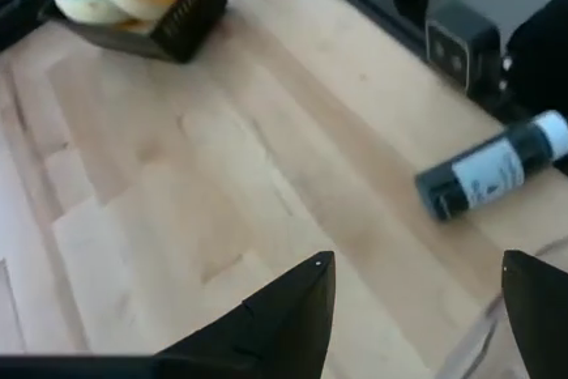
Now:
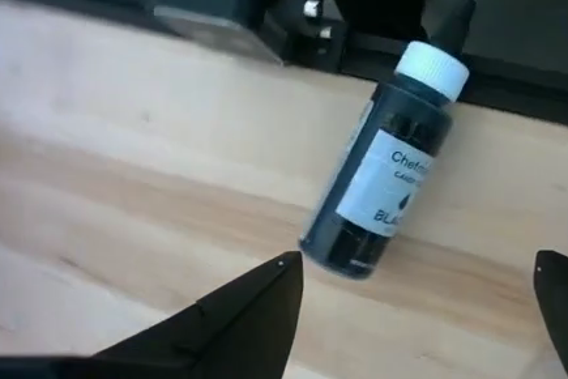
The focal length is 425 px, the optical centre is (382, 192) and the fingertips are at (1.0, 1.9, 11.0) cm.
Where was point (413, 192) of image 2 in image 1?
[499, 188]
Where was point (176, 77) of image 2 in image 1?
[396, 69]
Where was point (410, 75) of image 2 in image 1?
[542, 125]
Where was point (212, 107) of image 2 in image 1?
[405, 94]
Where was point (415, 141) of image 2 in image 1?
[522, 159]
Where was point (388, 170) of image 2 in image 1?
[497, 164]
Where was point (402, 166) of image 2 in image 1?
[506, 167]
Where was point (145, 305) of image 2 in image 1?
[280, 174]
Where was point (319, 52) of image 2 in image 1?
[489, 97]
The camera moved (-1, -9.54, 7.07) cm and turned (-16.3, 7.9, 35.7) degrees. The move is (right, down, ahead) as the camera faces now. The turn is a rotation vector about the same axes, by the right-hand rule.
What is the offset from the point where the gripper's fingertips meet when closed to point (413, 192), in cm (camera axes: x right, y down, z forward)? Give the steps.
Match in image 1: (499, 188)
Lens distortion: small
With the camera's turn undone = (499, 188) rotated by (16.3, -7.9, -35.7) degrees = (384, 19)
Shift in y = 19 - 192 = -173 px
Pixels from centre = 19 - 192 = -173 px
Depth = (focal length × move down - pixels from centre × move ahead) / shift = (425 × (-9.54) - (-173) × 7.07) / (-173) = (-4054.5 - (-1223.11)) / (-173) = -2831.39 / (-173) = 16.4 cm
Right of the camera = (x - centre x) × depth / focal length = (413 - 382) × 16.4 / 425 = 1.2 cm
Down from the camera = (y - centre y) × depth / focal length = (192 - 192) × 16.4 / 425 = 0.0 cm
From the fingertips = (right, down, depth) - fingertips = (1.2, 0.0, 16.4) - (1.0, 1.9, 11.0) = (0.2, -1.9, 5.4) cm
If I closed now, would that point be between the fingertips? no
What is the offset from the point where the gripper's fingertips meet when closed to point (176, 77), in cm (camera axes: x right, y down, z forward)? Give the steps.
Match in image 1: (396, 69)
Lens distortion: small
With the camera's turn undone = (396, 69) rotated by (16.3, -7.9, -35.7) degrees = (212, -36)
Shift in y = -36 - 77 = -113 px
Pixels from centre = -36 - 192 = -228 px
Depth = (focal length × move down - pixels from centre × move ahead) / shift = (425 × (-9.54) - (-228) × 7.07) / (-113) = (-4054.5 - (-1611.96)) / (-113) = -2442.54 / (-113) = 21.6 cm
Right of the camera = (x - centre x) × depth / focal length = (176 - 382) × 21.6 / 425 = -10.5 cm
Down from the camera = (y - centre y) × depth / focal length = (77 - 192) × 21.6 / 425 = -5.8 cm
From the fingertips = (right, down, depth) - fingertips = (-10.5, -5.8, 21.6) - (1.0, 1.9, 11.0) = (-11.5, -7.7, 10.6) cm
If I closed now, would that point be between the fingertips? no
